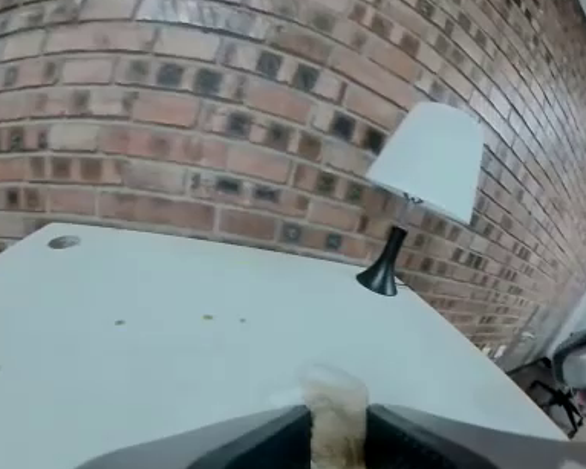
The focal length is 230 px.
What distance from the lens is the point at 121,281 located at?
26.7 cm

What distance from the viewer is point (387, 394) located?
17.9 cm

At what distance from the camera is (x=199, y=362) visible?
0.592ft

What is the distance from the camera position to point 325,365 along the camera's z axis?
208 mm

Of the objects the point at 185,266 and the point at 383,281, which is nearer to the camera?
the point at 185,266

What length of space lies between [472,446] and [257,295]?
300 mm

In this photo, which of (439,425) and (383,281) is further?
(383,281)

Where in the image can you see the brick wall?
(185, 90)

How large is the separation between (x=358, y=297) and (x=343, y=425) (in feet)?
1.072

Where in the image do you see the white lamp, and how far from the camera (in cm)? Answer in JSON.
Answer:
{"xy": [424, 164], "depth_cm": 33.3}

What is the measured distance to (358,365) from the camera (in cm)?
21.5

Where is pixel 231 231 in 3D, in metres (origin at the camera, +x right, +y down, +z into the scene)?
(-0.125, -0.008, 0.482)

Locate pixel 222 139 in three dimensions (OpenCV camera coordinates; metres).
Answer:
(-0.129, -0.176, 0.428)

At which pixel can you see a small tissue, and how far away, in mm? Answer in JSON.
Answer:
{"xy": [334, 419], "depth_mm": 81}

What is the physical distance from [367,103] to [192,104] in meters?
0.334

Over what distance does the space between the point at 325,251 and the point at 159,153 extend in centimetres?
39.2

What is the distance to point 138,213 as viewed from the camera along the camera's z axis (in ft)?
1.413

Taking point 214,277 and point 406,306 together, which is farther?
point 406,306

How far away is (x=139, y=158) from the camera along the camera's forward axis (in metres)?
0.405

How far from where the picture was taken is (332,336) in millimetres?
260
